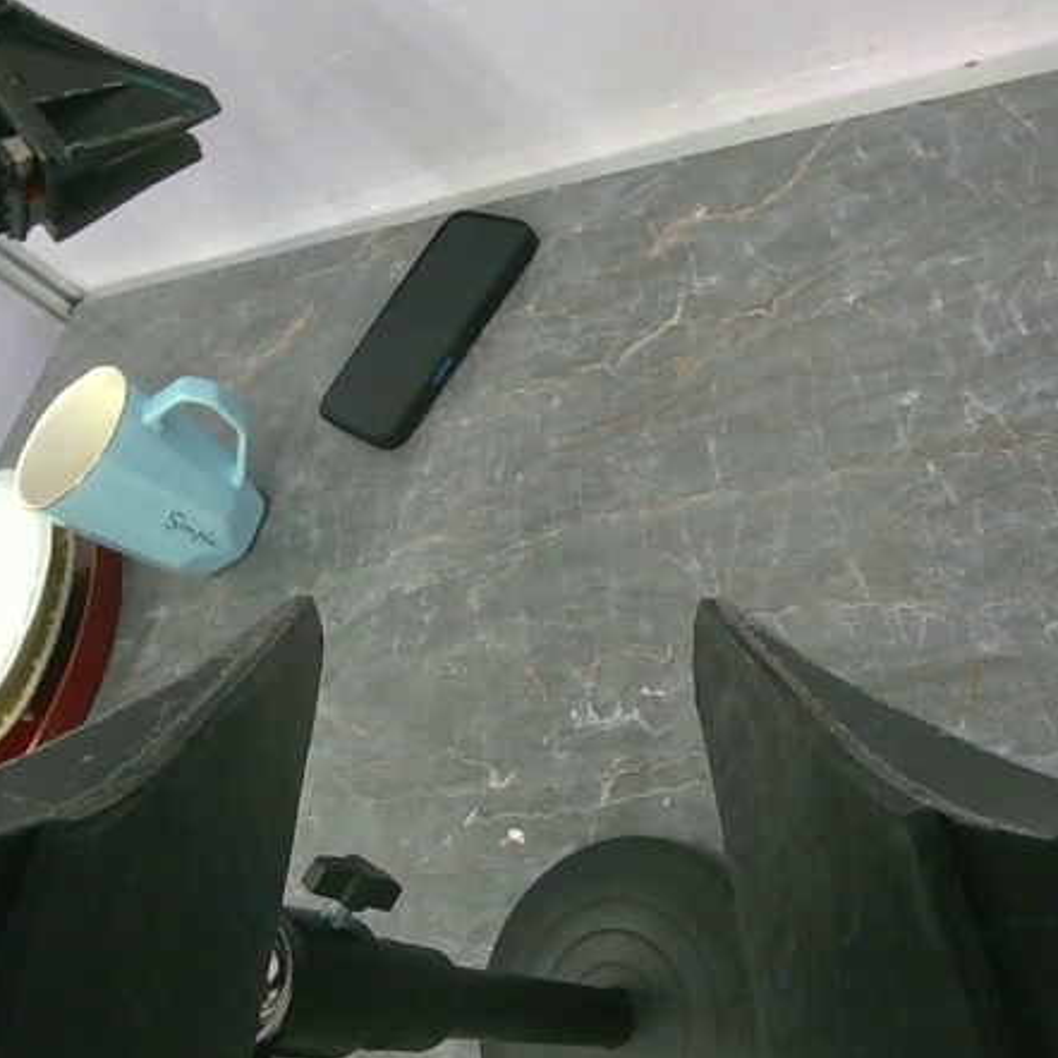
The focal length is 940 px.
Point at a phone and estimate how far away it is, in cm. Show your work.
Pixel: (441, 305)
Endpoints: (353, 435), (503, 219)
Apparent span = √((503 − 353)² + (435 − 219)²) = 263 px
Real span ≈ 15.0 cm
Distance from the camera = focal length × real span ÷ apparent span = 940 × 15.0 ÷ 263 = 53.6 cm
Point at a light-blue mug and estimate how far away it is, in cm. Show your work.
Pixel: (123, 467)
Endpoints: (44, 412), (265, 510)
Apparent span = √((265 − 44)² + (510 − 412)²) = 242 px
Real span ≈ 12.6 cm
Distance from the camera = focal length × real span ÷ apparent span = 940 × 12.6 ÷ 242 = 48.9 cm
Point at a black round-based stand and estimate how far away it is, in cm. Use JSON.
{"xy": [633, 915], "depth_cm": 30.5}
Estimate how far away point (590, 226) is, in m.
0.51
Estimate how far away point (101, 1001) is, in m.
0.07
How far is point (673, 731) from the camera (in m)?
0.35
